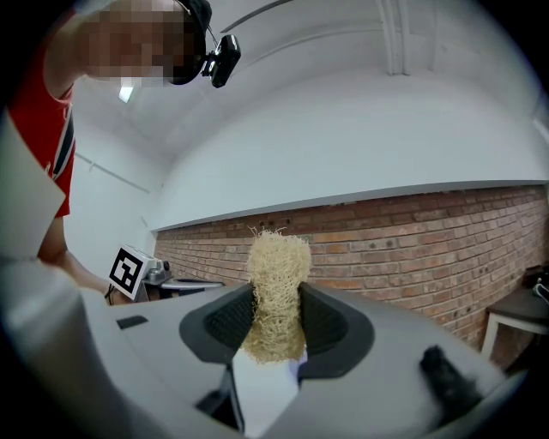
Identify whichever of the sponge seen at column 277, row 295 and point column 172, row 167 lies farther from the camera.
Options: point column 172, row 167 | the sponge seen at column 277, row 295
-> point column 172, row 167
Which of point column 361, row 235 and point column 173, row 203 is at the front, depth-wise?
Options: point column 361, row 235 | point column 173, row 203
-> point column 361, row 235
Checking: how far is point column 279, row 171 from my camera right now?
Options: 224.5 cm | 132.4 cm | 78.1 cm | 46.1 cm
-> 78.1 cm
